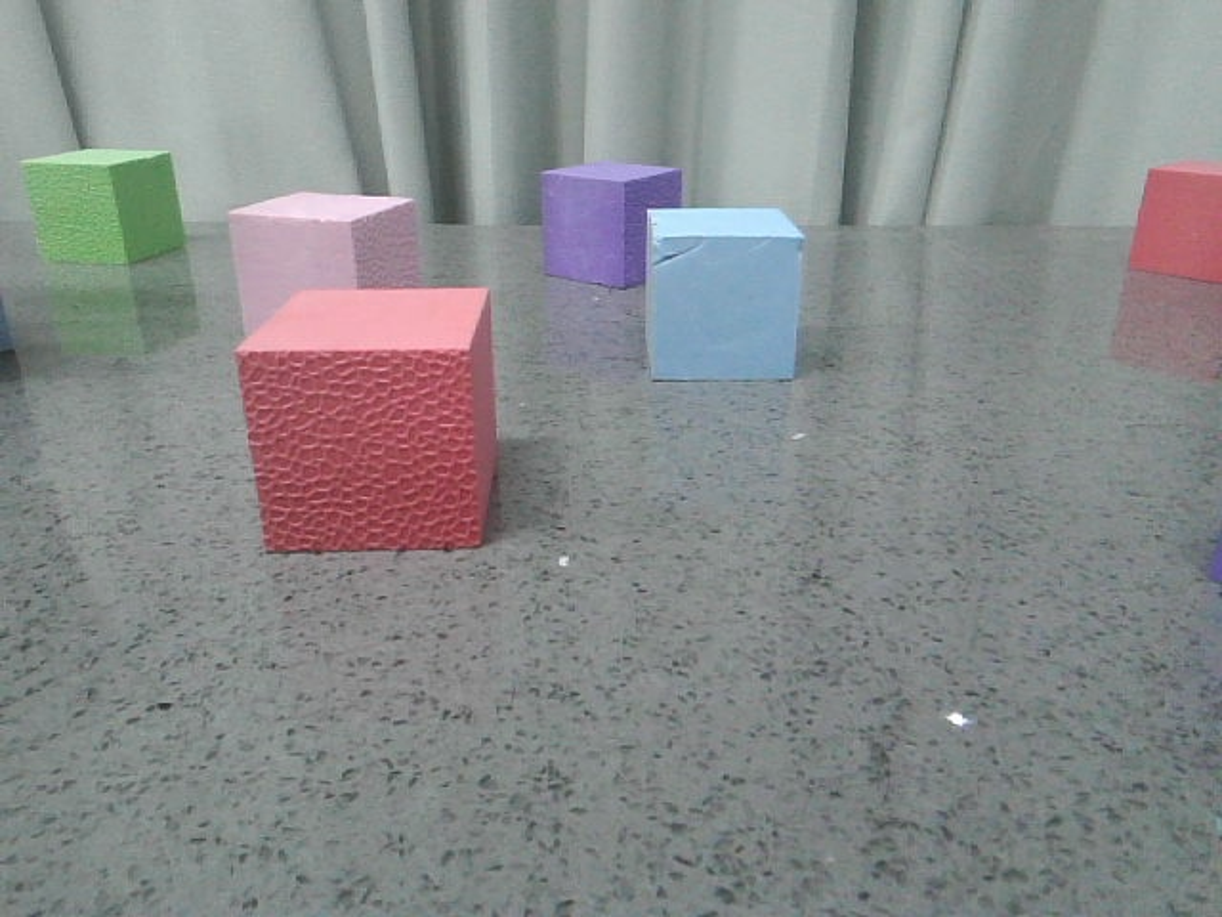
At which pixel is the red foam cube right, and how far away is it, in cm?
(1167, 228), 54.9 cm
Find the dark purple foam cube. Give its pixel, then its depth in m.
(592, 216), 0.523 m
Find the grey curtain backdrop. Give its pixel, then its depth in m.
(884, 113), 0.686 m
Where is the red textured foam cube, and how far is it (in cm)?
(367, 413), 24.9 cm
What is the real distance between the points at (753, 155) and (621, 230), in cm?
22.3
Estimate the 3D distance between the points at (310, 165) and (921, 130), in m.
0.440
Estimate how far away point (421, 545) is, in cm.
26.4
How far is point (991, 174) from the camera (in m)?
0.693
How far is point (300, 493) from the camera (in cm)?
25.7
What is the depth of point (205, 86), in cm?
66.5
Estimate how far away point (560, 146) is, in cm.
77.9
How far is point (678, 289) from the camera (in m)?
0.377
